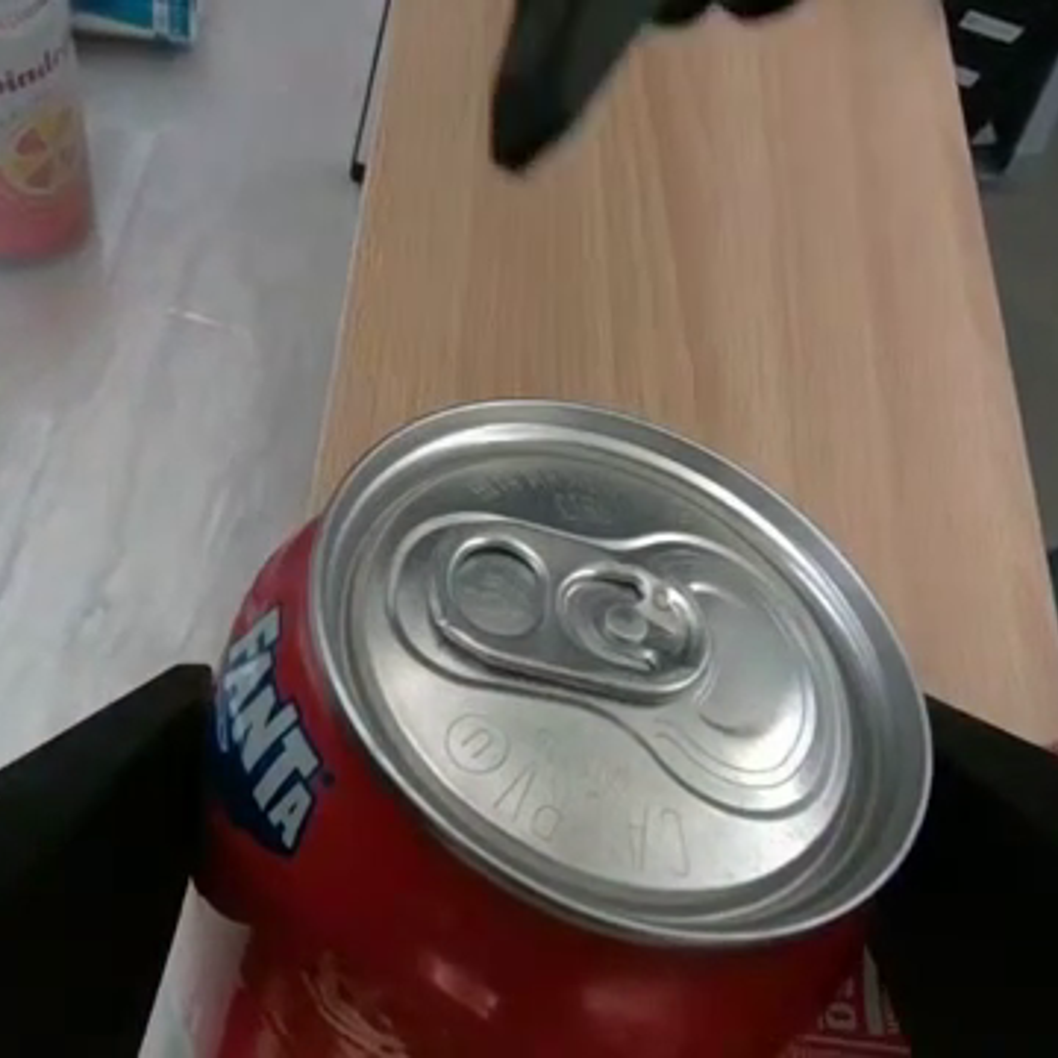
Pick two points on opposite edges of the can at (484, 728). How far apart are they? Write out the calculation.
Physical size ≈ 6.3 cm
Edge pixels: (216, 728), (927, 728)
Size in pixels = 927 − 216 = 711 px
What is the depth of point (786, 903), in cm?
7.2
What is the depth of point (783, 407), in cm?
25.3
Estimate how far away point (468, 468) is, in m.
0.091
